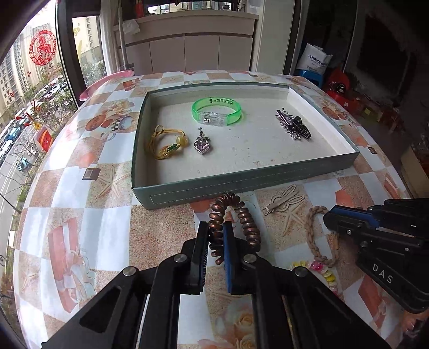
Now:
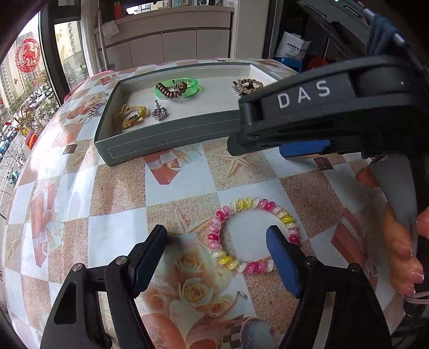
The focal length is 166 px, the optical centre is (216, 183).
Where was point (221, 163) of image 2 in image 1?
[276, 220]
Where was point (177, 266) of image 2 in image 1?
[236, 326]
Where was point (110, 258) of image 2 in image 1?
hidden
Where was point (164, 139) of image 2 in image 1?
[218, 189]
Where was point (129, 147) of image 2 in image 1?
[175, 195]
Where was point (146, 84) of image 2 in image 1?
[179, 99]
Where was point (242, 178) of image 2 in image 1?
[296, 237]
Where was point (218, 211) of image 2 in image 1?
hidden
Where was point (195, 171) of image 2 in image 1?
hidden
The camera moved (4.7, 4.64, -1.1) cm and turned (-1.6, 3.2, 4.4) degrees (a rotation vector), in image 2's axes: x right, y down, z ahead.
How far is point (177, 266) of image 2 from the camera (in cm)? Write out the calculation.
Match in image 1: (236, 326)
Lens distortion: too large to triangulate
Depth ≈ 10.8 cm
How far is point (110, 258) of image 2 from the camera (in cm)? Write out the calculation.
Match in image 1: hidden, so can't triangulate
Depth ≈ 10.5 cm
